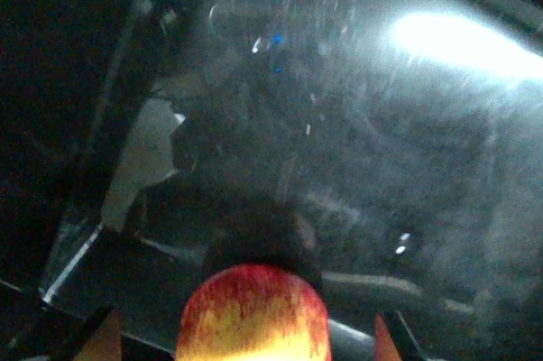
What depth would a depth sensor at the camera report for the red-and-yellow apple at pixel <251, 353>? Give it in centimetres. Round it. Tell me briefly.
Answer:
Depth: 15 centimeters.
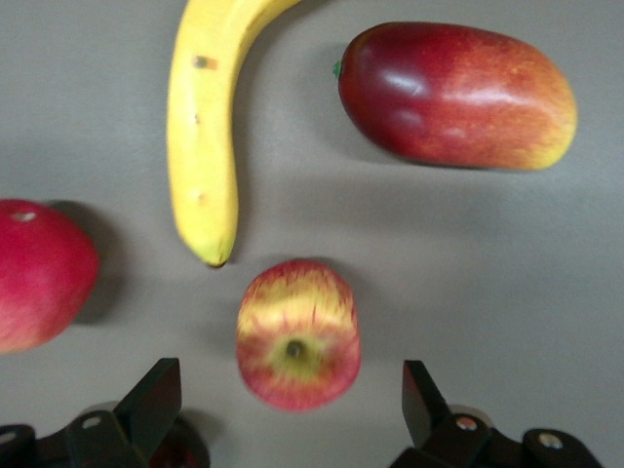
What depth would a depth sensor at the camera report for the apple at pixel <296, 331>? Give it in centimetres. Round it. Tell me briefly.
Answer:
Depth: 18 centimeters.
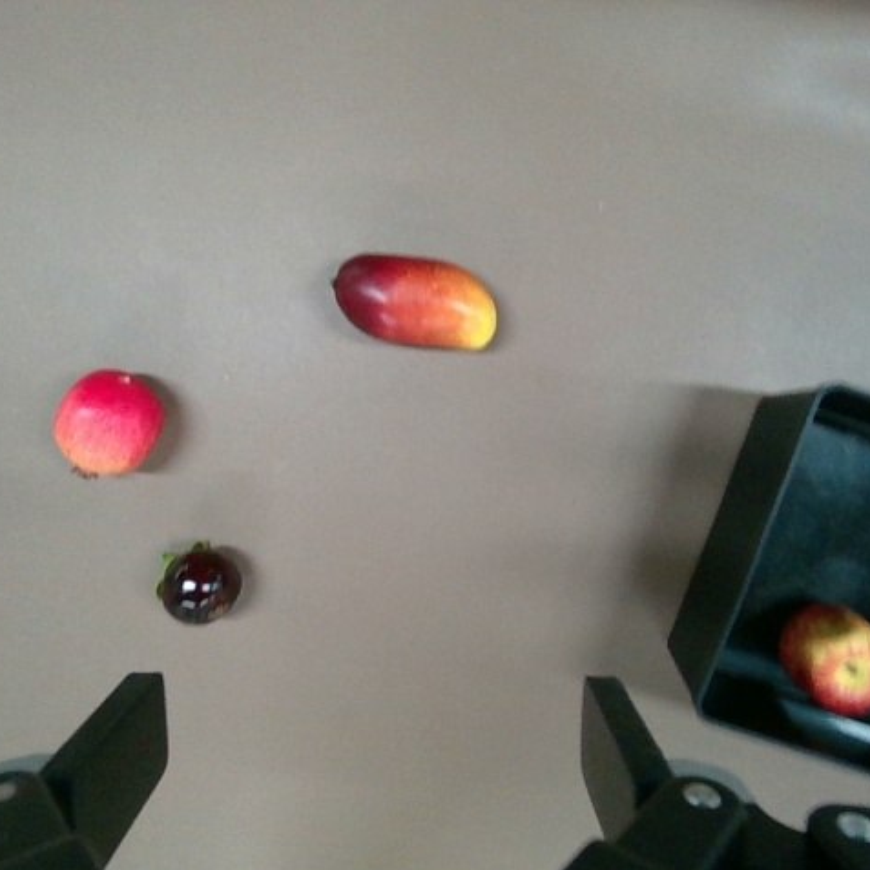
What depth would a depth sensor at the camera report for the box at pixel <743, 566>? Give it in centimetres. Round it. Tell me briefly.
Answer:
Depth: 48 centimeters.
